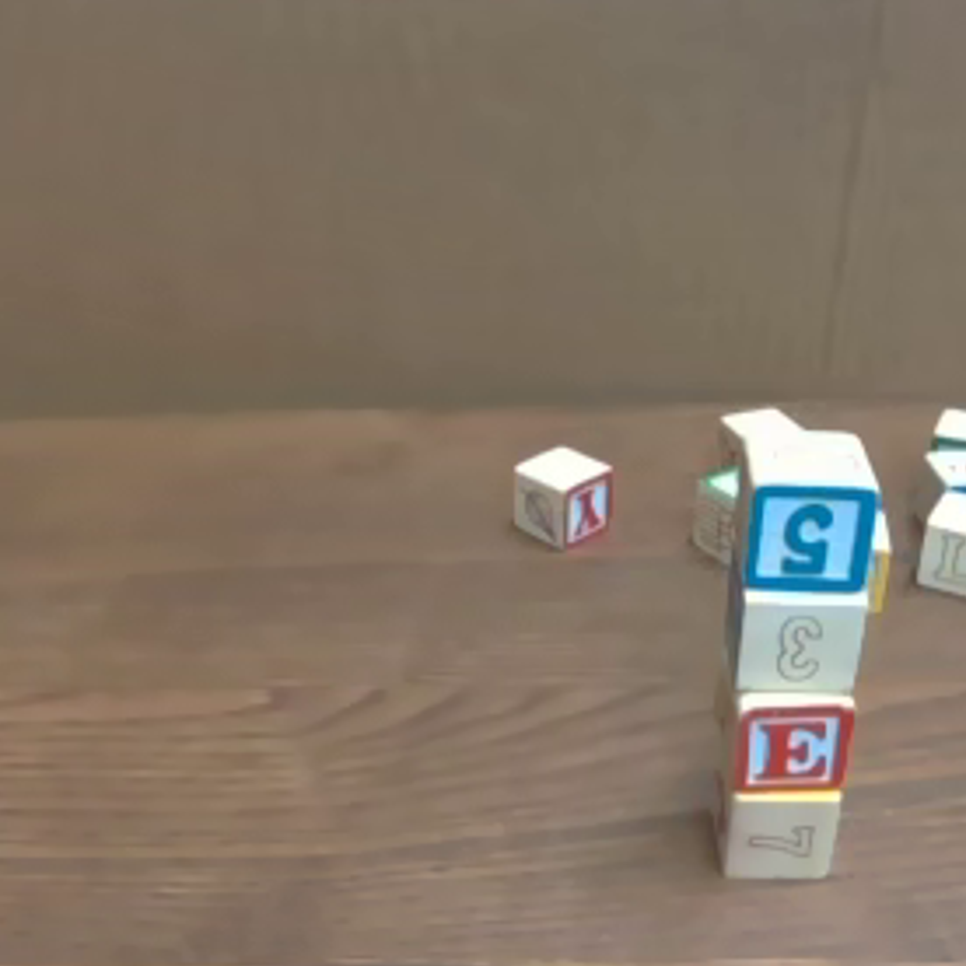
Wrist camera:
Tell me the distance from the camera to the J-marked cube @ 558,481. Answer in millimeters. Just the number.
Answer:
472
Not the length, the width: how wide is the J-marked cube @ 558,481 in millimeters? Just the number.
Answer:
40
